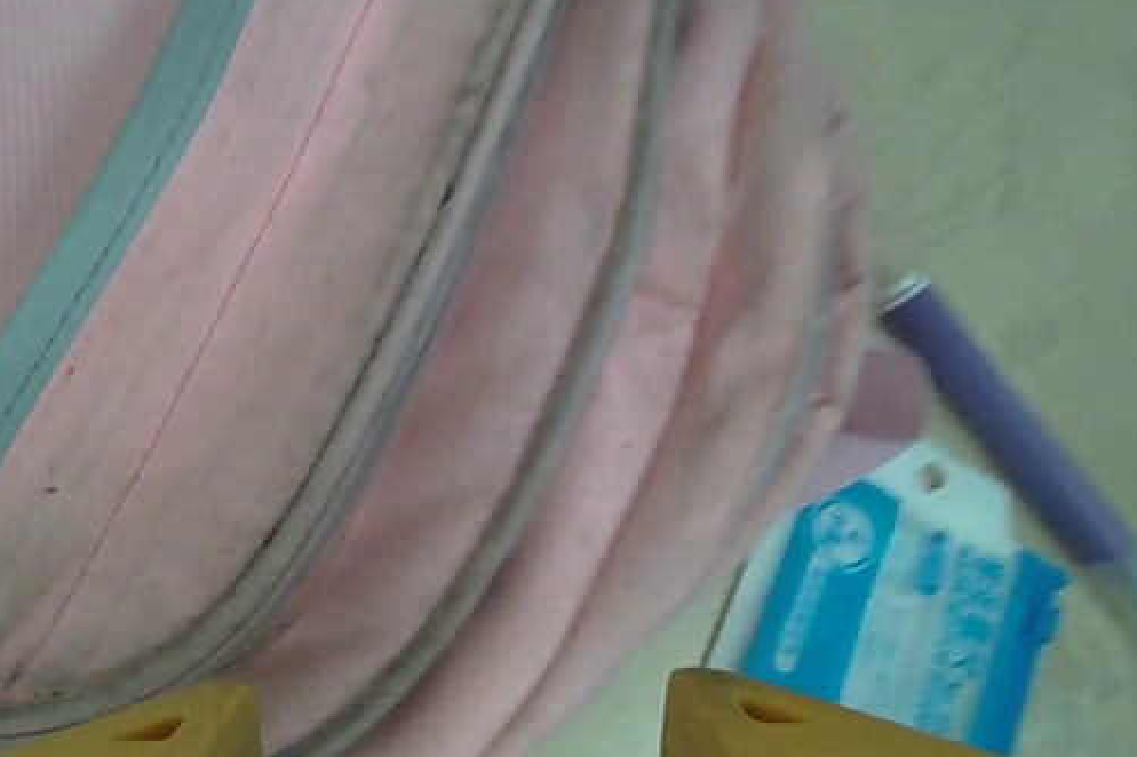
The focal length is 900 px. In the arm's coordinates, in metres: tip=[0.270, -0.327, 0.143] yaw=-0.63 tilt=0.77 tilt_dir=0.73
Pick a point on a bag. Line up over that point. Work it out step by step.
Bag: at (458, 353)
Spot straight below the gripper: (383, 692)
Offset right in the image ≈ 0.010 m
Offset up in the image ≈ 0.057 m
Image right, in the arm's axes = (cos(yaw), sin(yaw)) = (cos(-0.63), sin(-0.63)) = (0.808, -0.589)
Image up, in the arm's axes = (-sin(yaw), cos(yaw)) = (0.589, 0.808)
Move = offset right × image right + offset up × image up = 0.010 × (0.808, -0.589) + 0.057 × (0.589, 0.808) = (0.042, 0.040) m
Goal = tip + move = (0.270, -0.327) + (0.042, 0.040) = (0.312, -0.287) m
Distance to move = √(0.042² + 0.040²) = 0.058 m
Already lined up (within 0.02 m)? 0.058 ≥ 0.02, so no
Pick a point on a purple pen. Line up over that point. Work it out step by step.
Purple pen: at (1042, 472)
Spot straight below the gripper: (383, 692)
Offset right in the image ≈ 0.195 m
Offset up in the image ≈ 0.057 m
Image right, in the arm's axes = (cos(yaw), sin(yaw)) = (cos(-0.63), sin(-0.63)) = (0.808, -0.589)
Image up, in the arm's axes = (-sin(yaw), cos(yaw)) = (0.589, 0.808)
Move = offset right × image right + offset up × image up = 0.195 × (0.808, -0.589) + 0.057 × (0.589, 0.808) = (0.191, -0.069) m
Goal = tip + move = (0.270, -0.327) + (0.191, -0.069) = (0.461, -0.396) m
Distance to move = √(0.191² + (-0.069)²) = 0.203 m
Already lined up (within 0.02 m)? 0.203 ≥ 0.02, so no
